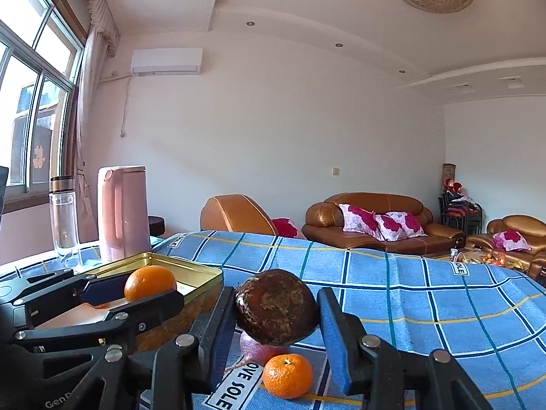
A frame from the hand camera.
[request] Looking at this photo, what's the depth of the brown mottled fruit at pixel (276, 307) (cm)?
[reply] 10.5
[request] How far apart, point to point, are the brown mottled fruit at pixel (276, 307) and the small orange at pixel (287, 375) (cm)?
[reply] 11.7
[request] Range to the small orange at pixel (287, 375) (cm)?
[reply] 18.1
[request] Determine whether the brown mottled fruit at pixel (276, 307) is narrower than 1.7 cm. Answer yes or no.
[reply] No
